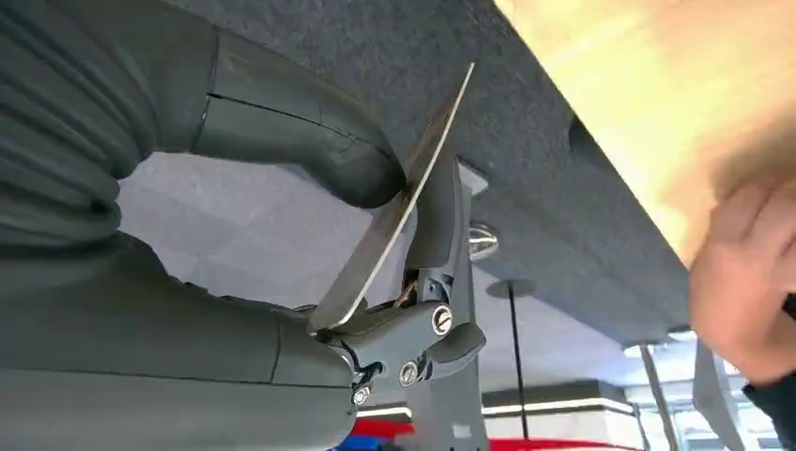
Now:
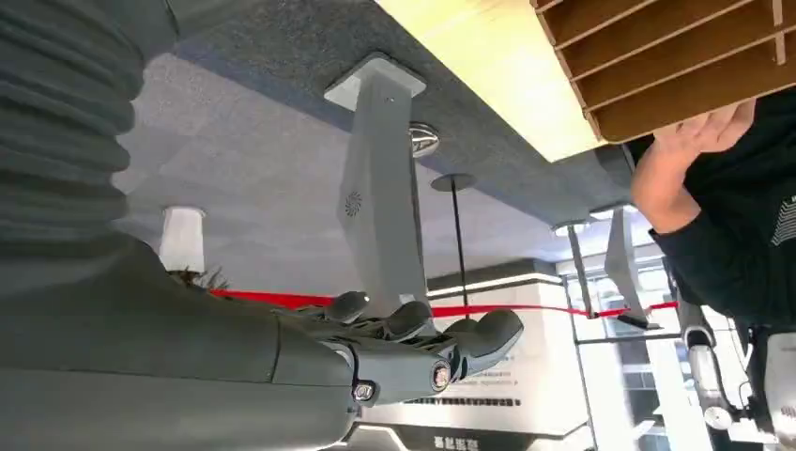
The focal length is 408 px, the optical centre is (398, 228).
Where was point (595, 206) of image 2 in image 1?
[675, 325]
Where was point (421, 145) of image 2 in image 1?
[479, 246]
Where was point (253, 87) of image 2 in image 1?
[310, 180]
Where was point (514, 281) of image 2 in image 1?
[577, 405]
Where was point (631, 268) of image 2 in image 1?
[727, 401]
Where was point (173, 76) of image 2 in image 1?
[234, 166]
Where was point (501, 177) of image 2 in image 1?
[566, 285]
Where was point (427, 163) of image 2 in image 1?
[484, 266]
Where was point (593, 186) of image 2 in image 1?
[672, 302]
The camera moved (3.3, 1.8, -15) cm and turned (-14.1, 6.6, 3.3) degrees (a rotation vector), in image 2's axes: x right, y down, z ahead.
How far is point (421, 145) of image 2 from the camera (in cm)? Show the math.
Same point in image 1: (479, 246)
Lens distortion: small
With the camera's turn undone = (479, 246) rotated by (14.1, -6.6, -3.3) degrees = (430, 142)
Parallax in x = 430 - 421 = 9 px, too small to triangulate
Depth ≈ 202.1 cm
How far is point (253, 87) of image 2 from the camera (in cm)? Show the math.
Same point in image 1: (310, 180)
Lens distortion: small
With the camera's turn undone = (310, 180) rotated by (14.1, -6.6, -3.3) degrees = (246, 77)
Parallax in y = 77 - 87 = -10 px
Pixels from centre = 77 - 228 = -151 px
Depth = (focal length × move down - pixels from centre × move ahead) / parallax = (408 × 1.8 - (-151) × (-15)) / (-10) = (734.4 - 2265) / (-10) = -1530.6 / (-10) = 153.1 cm
